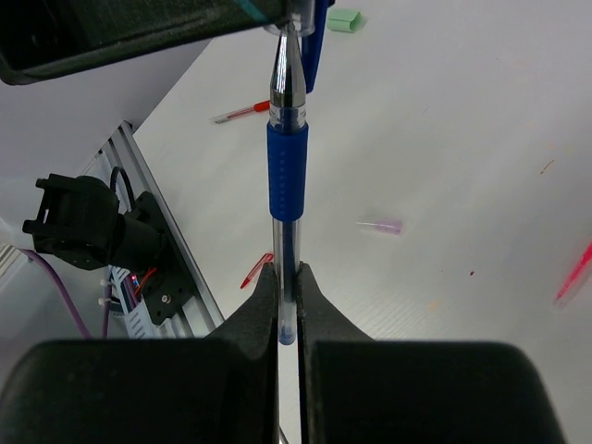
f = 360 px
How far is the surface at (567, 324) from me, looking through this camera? Roughly 232 mm from the viewpoint.
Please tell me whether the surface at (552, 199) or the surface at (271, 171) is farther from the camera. The surface at (552, 199) is more distant.
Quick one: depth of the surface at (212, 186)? 467 mm or so.
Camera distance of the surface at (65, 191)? That's 357 mm.
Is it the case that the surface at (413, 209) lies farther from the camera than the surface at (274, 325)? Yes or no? Yes
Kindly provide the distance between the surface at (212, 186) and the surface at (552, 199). Somewhere around 360 mm.
